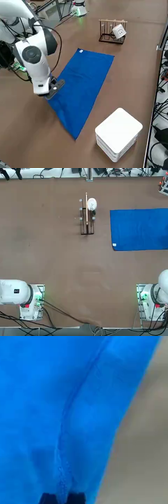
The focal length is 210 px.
Q1. Please report the distance between the lens and the surface at (x=154, y=428). No need to be exact.
A1. Approx. 24 cm

Q2. How far away from the viewer does the surface at (x=23, y=341) sit? No need to be exact.
A2. Approx. 22 cm

Q3. What's the range from the camera to the surface at (x=166, y=427)? No need to be exact.
A3. Approx. 24 cm

Q4. What is the direct line distance between the surface at (x=166, y=401) and the surface at (x=144, y=416)? No need to be exact.
A4. Approx. 3 cm

